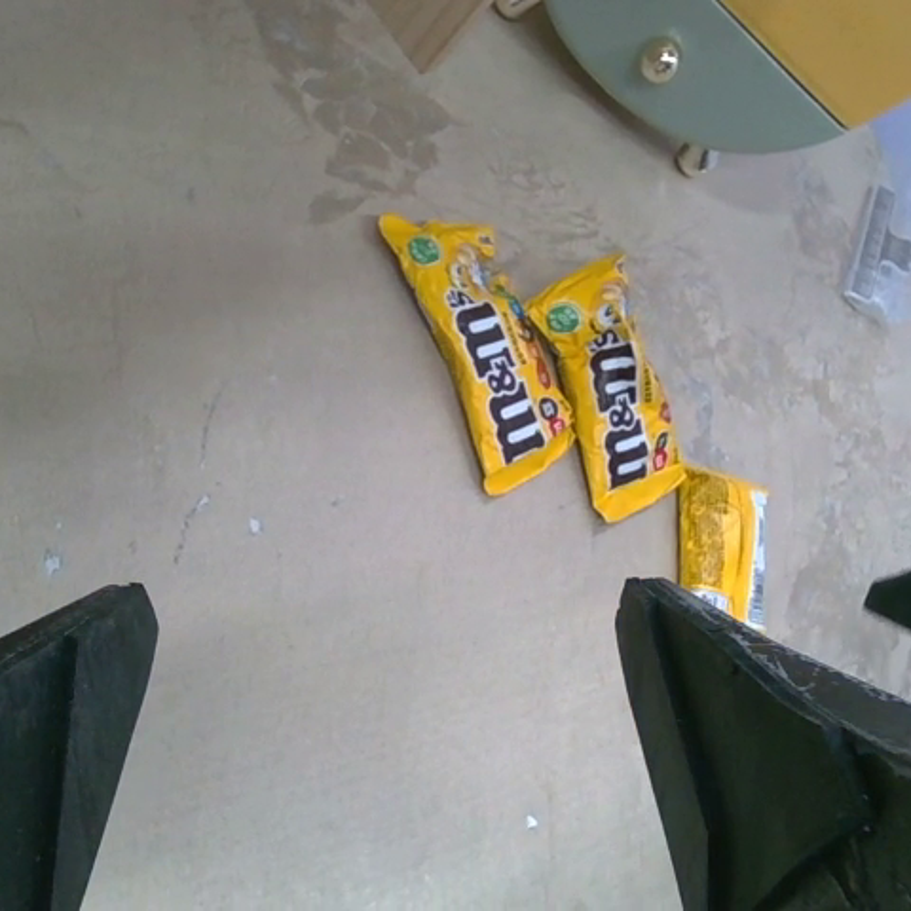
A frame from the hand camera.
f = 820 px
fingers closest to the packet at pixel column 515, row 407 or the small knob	The packet.
